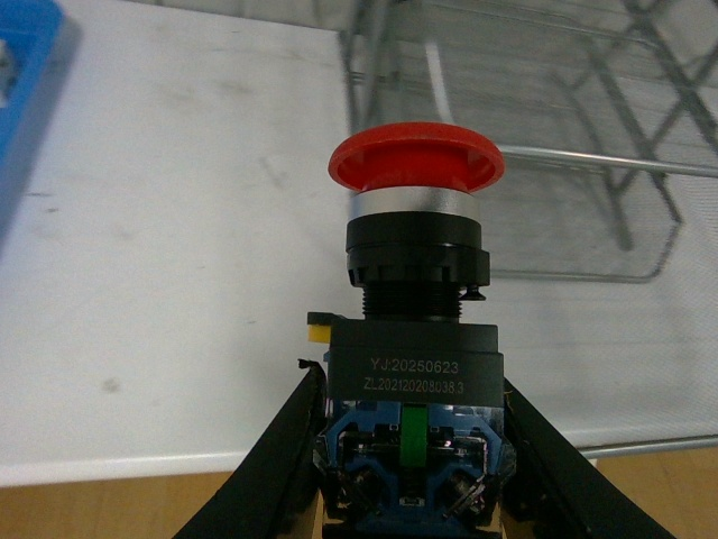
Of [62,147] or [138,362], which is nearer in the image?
[138,362]

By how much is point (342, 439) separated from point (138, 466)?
0.830 ft

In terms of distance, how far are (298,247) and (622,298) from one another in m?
0.303

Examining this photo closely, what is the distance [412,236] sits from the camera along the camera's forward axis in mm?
78

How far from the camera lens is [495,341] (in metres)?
0.078

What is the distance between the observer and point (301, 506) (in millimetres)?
69

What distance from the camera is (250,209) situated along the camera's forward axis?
385 mm

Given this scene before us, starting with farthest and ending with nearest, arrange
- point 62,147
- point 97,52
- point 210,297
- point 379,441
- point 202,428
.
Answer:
point 97,52 > point 62,147 > point 210,297 > point 202,428 > point 379,441

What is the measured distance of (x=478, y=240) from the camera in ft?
0.276

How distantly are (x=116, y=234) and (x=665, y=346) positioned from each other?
47.9 cm

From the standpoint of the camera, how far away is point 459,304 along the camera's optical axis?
8.4 centimetres

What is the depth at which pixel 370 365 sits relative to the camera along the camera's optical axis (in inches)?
3.02

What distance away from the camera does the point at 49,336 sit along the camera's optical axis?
29.8cm

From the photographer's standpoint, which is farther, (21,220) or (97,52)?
(97,52)

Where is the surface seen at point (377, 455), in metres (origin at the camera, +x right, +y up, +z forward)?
(0.003, -0.030, 0.075)

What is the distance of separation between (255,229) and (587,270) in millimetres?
310

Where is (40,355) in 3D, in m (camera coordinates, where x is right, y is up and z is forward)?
(-0.208, -0.052, 0.290)
